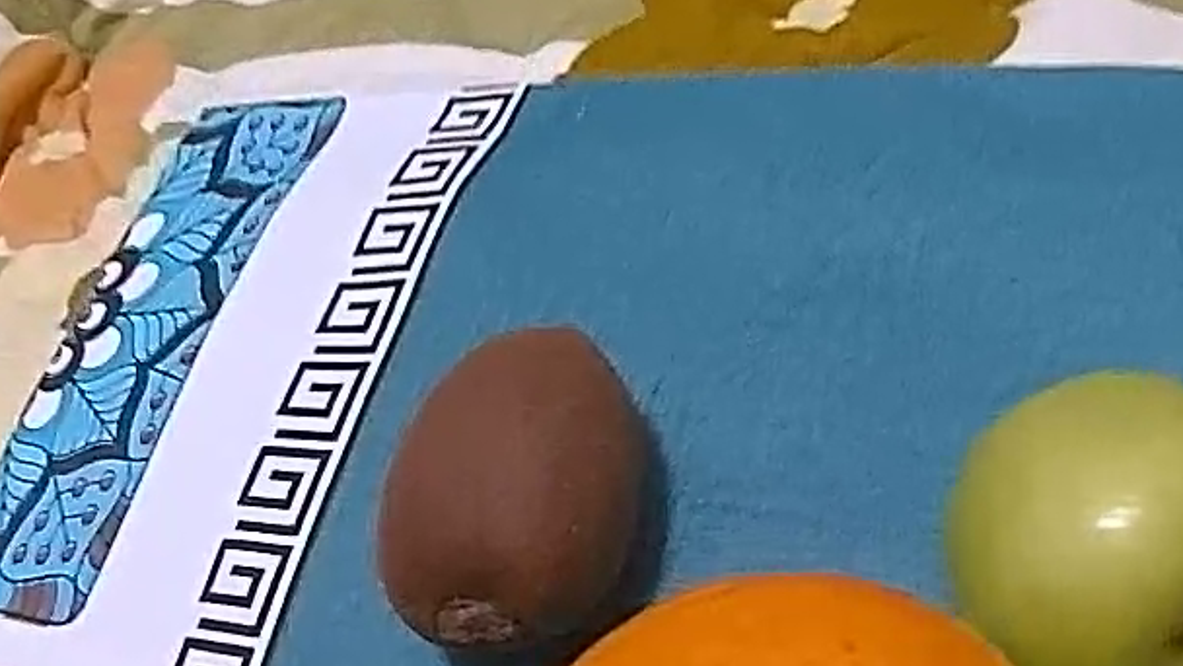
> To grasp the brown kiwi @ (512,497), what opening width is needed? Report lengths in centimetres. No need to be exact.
5 cm
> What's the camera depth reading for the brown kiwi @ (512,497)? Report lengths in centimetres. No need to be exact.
20 cm
